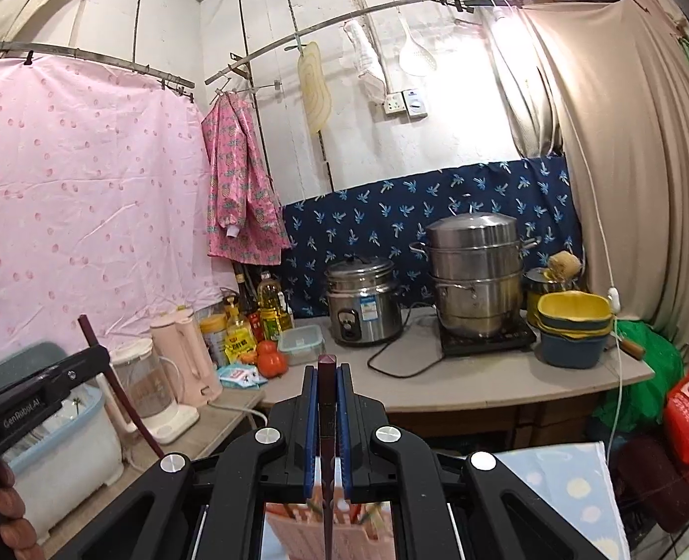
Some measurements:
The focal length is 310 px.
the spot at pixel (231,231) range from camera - 108.1 centimeters
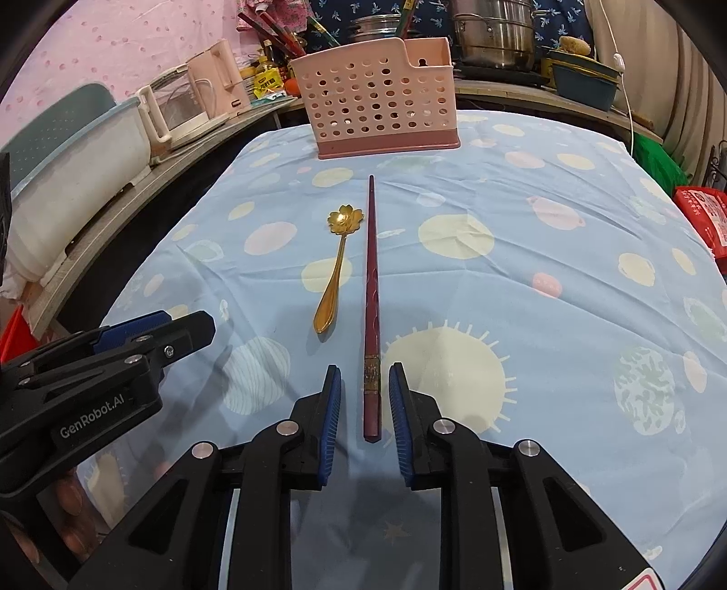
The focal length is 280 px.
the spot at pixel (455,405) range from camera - 11.4 centimeters
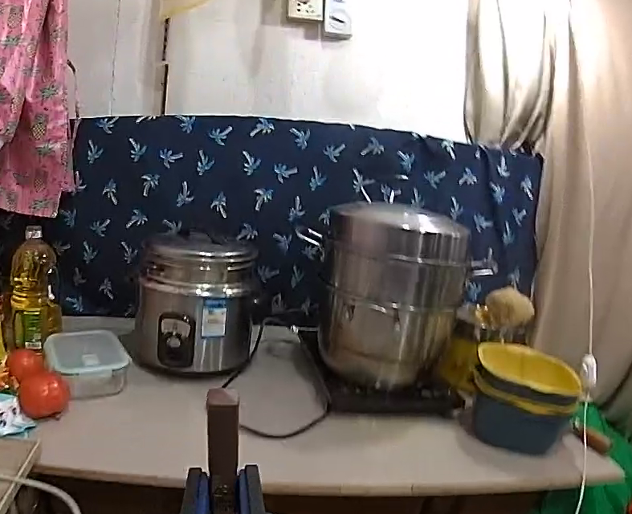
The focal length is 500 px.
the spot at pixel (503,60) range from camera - 119.7 centimeters
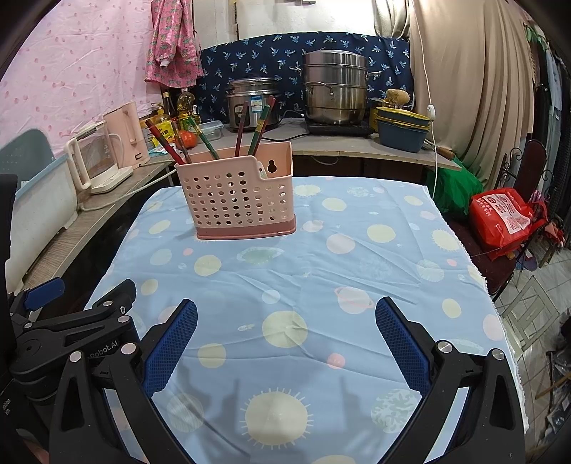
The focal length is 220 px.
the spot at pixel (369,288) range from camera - 28.2 centimeters
